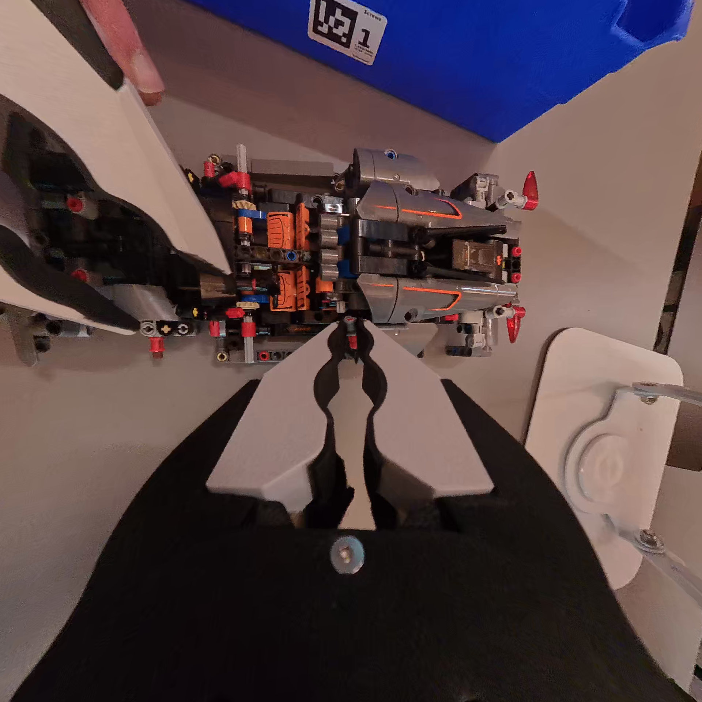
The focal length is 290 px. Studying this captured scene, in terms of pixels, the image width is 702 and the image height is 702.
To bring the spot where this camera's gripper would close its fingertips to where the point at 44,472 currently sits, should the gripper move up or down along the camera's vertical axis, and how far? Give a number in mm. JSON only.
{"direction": "down", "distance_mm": 83}

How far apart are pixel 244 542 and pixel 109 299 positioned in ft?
0.39

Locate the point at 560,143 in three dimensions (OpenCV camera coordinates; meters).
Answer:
(0.170, -0.168, 0.239)

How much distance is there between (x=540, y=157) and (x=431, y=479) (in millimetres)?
284

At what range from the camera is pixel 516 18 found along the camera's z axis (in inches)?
5.37

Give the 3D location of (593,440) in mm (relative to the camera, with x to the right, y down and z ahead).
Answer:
(211, 78, 256)

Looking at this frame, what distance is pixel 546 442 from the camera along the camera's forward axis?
0.821ft

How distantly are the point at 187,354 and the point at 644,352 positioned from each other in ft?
1.25

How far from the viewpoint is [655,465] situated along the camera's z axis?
0.926 feet

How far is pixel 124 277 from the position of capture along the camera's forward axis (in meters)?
0.14

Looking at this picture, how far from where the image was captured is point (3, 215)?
104 mm

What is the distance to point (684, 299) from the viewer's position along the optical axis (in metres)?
0.29

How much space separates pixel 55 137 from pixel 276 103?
154 millimetres

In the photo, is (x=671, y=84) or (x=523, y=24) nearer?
(x=523, y=24)

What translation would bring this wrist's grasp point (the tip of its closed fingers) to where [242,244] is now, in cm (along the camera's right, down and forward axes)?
(-5.6, -3.9, -0.3)

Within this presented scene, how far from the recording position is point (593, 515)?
268 millimetres

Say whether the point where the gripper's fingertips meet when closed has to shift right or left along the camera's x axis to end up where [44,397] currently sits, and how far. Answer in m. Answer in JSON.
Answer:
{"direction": "left", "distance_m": 0.171}

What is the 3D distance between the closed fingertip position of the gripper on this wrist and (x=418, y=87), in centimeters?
16.6

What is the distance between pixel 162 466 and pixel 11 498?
0.18 metres

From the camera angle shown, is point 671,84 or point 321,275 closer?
point 321,275

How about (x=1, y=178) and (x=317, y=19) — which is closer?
(x=1, y=178)

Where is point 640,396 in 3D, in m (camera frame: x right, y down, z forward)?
(0.247, 0.039, 0.251)

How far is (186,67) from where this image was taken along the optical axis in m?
0.17

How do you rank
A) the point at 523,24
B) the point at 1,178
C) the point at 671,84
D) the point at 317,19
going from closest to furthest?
the point at 1,178 < the point at 523,24 < the point at 317,19 < the point at 671,84

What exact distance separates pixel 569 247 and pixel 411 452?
0.883 feet

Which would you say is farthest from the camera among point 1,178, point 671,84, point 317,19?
point 671,84

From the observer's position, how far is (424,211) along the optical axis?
0.15m
